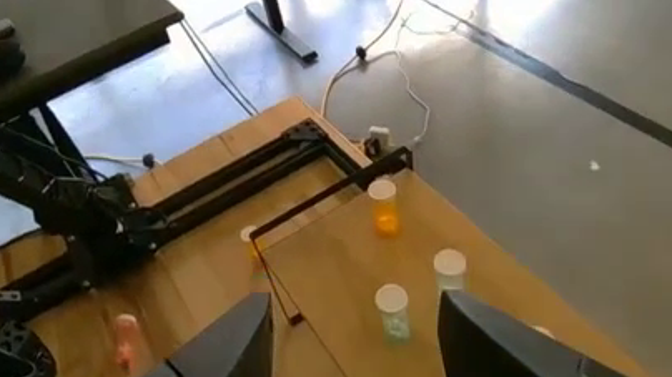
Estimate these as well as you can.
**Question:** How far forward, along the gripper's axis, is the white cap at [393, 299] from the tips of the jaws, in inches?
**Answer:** Approx. 11.6 in

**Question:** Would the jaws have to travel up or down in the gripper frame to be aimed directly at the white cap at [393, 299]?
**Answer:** Down

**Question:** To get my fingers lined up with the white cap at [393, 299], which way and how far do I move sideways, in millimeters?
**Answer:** Right 53 mm

